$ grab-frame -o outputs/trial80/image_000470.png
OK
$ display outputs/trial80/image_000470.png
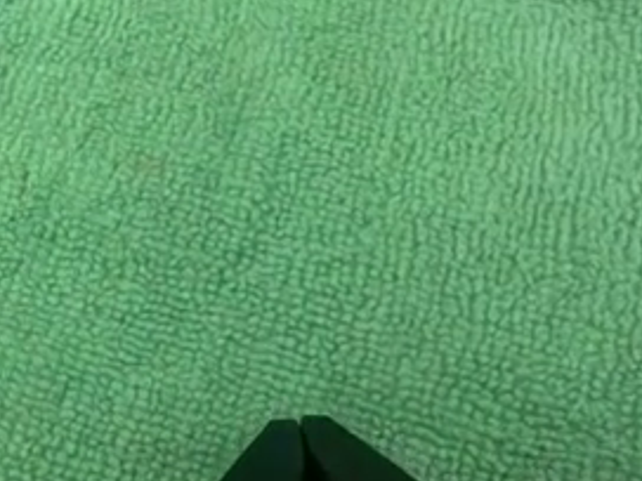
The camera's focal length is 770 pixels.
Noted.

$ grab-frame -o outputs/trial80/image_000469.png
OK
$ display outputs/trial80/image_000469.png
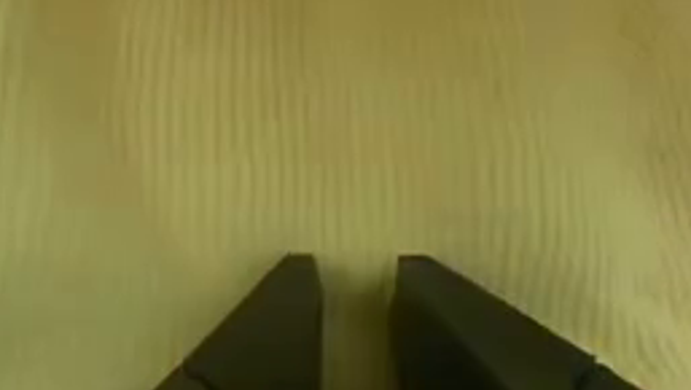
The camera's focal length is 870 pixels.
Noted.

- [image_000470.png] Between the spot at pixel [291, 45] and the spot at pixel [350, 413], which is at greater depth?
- The spot at pixel [291, 45].
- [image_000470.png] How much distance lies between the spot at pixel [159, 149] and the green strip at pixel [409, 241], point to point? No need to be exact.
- ~45 mm.
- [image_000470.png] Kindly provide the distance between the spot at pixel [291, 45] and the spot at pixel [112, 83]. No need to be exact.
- ~32 mm.
